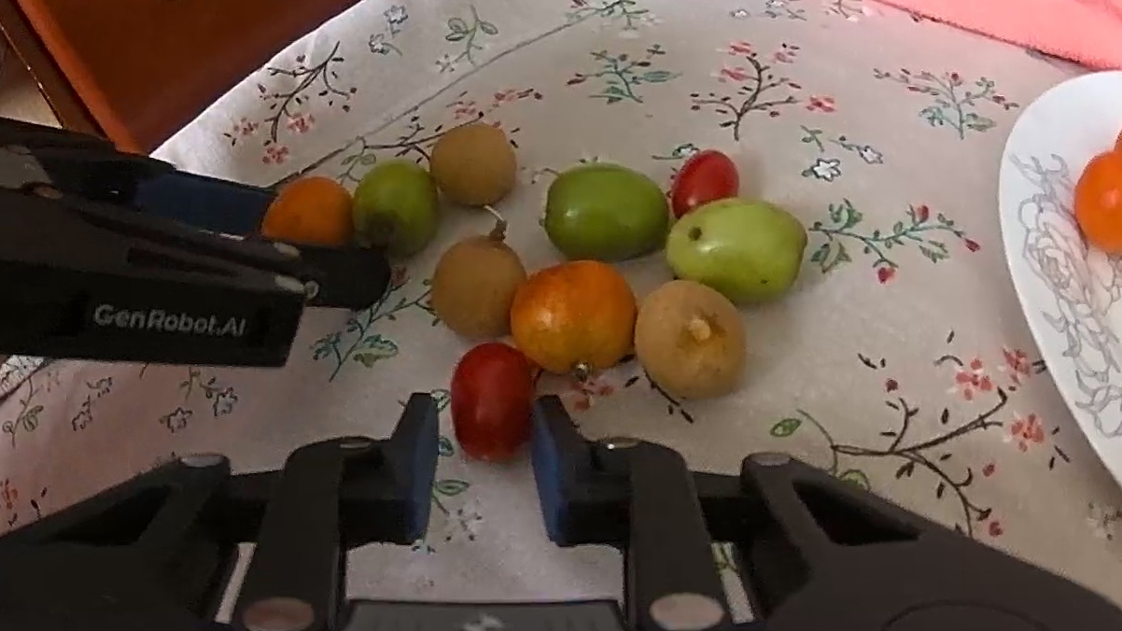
The orange at (570, 313) sits 6.6 inches from the camera.
The brownish-yellow fruit at (689, 329) sits 6.1 inches from the camera.
For the orange at (570, 313), the width is 1.2 inches.
